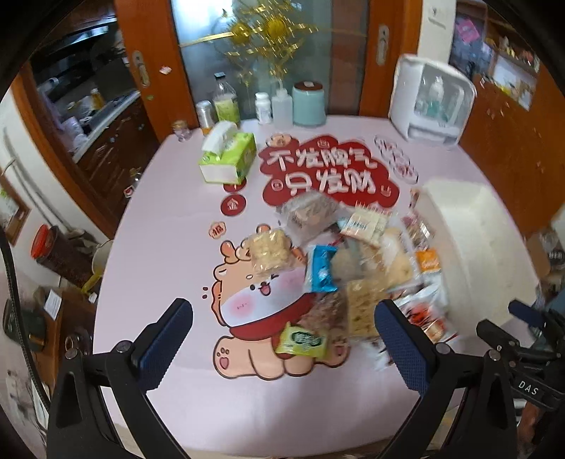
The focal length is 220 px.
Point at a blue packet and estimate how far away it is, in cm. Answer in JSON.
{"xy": [322, 282], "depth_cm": 30.7}
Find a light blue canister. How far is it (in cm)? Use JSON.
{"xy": [309, 99], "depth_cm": 53.3}
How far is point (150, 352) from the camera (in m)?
0.06
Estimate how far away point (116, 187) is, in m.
1.14
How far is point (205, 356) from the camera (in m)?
0.28
